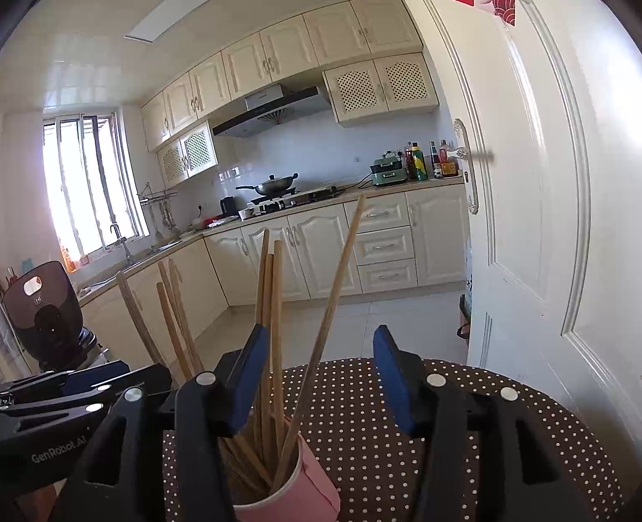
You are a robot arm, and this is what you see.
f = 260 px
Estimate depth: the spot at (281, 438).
around 135 millimeters
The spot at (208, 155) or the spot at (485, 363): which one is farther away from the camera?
the spot at (208, 155)
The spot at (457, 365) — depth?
around 269 millimeters
